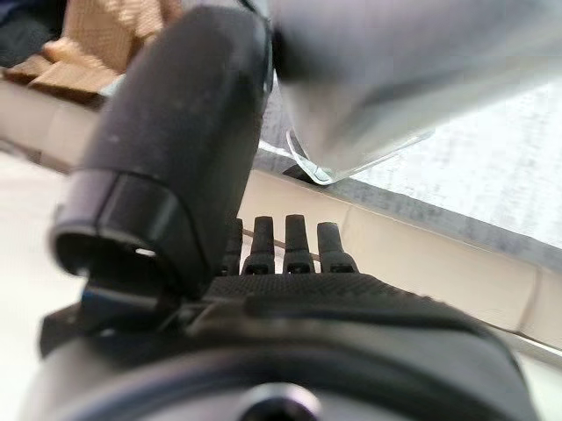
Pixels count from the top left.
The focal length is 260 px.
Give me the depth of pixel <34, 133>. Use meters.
0.336 m
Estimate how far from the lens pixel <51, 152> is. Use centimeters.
33.2 cm
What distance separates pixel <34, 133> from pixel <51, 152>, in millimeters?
35 mm
